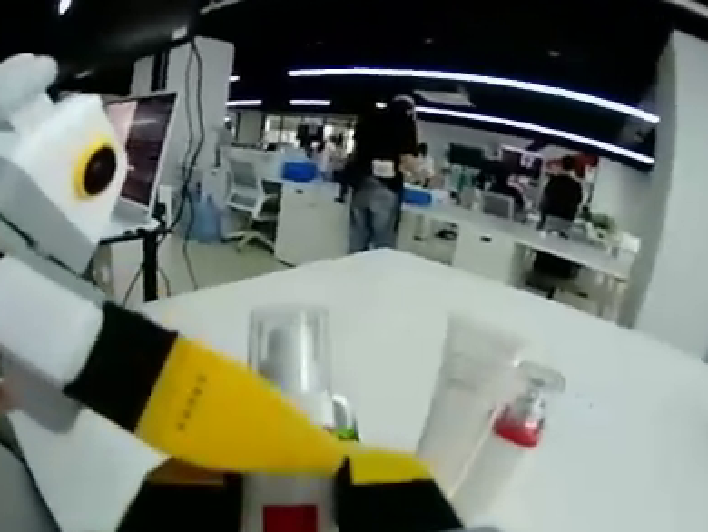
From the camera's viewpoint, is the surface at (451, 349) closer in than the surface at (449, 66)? Yes.
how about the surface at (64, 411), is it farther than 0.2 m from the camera No.
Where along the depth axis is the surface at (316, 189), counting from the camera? I'd say 2.97 m.
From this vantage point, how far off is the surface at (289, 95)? About 5.33 m from the camera.
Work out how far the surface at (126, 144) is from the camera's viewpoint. Estimated at 0.63 m.
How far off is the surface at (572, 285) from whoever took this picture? About 2.84 m from the camera.
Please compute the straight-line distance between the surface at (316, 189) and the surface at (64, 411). About 2.97 m apart.
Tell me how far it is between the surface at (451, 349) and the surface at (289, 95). That's roughly 5.81 m.
